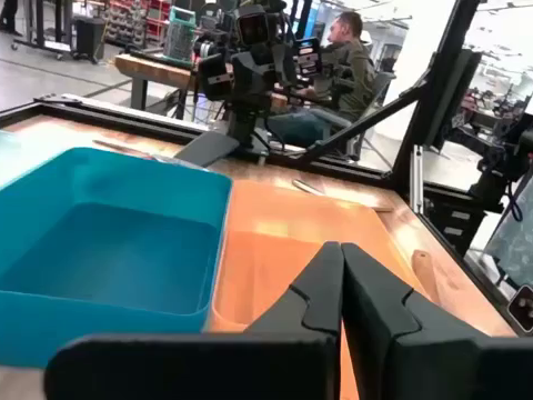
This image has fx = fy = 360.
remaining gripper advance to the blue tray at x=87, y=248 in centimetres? 23.8
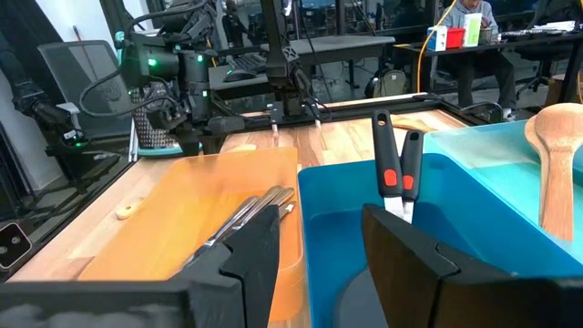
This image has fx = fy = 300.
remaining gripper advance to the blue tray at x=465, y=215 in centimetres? 18.7
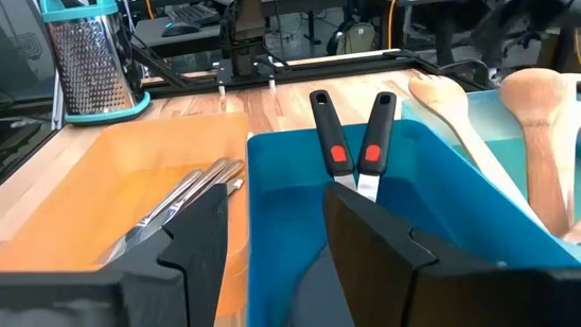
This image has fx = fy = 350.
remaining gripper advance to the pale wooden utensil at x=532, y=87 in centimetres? 26.7
